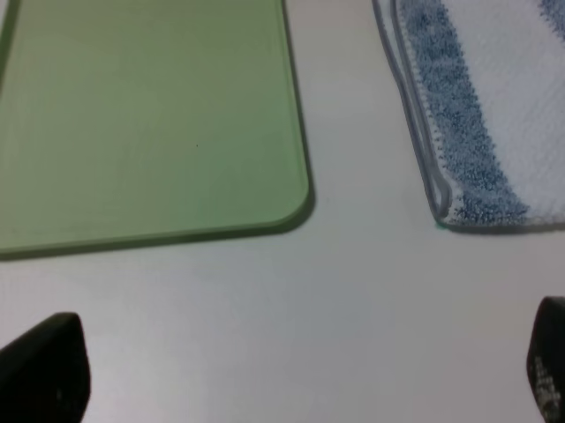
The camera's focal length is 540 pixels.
So how far away from us is pixel x=469, y=118 in this picture?
a. 42.5 cm
b. 97.3 cm
c. 64.3 cm
a
How far does the camera sit from pixel x=259, y=25?
a. 111.4 cm
b. 11.2 cm
c. 24.1 cm
d. 51.8 cm
d
Let me know whether pixel x=174, y=199 is farther from the camera than 60 cm.
a. Yes
b. No
b
What's the range from the camera to pixel x=404, y=120?
a. 20.2 cm
b. 45.4 cm
c. 30.3 cm
b
So how far away from us is pixel x=220, y=306 in this picture?
a. 58.6 cm
b. 37.1 cm
b
